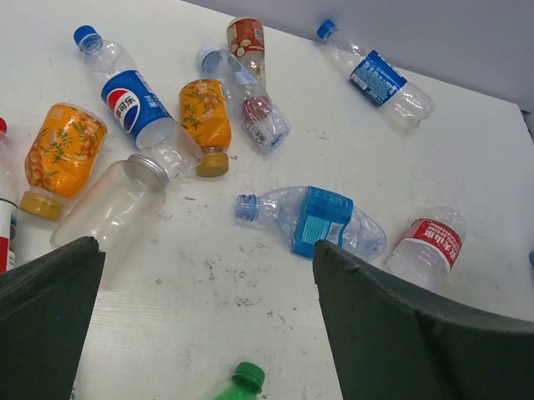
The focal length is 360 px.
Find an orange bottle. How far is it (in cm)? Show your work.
Location: (203, 100)
Edges: (198, 80), (215, 176)
Size in the image = √((215 - 198)² + (176 - 80)²) = 97 px
Real size ≈ 12.1 cm
Depth = focal length · real size / size in the image = 360 · 12.1 / 97 = 44.9 cm
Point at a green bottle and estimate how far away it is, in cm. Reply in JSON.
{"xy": [247, 379], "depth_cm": 35.7}
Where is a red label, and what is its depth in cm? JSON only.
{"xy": [429, 231], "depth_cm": 48.6}
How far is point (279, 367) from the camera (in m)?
0.40
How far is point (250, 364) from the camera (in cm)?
36.9
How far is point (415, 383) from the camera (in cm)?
7.0
